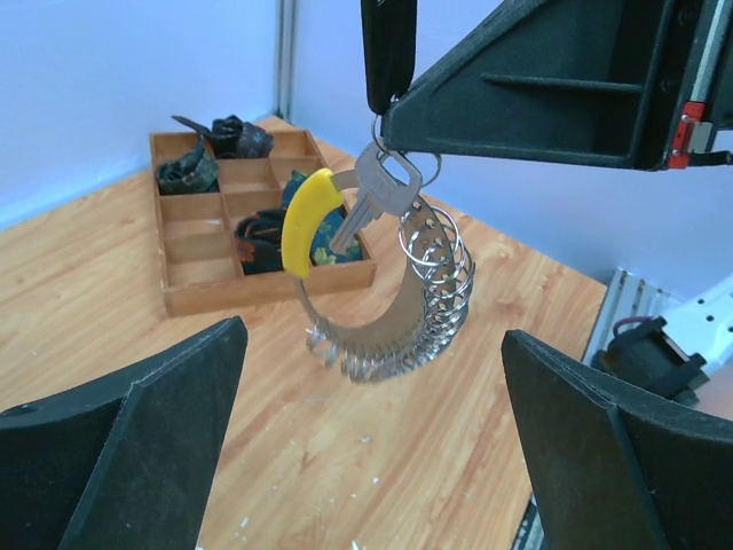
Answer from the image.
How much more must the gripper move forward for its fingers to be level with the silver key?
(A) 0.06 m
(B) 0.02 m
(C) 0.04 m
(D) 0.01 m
C
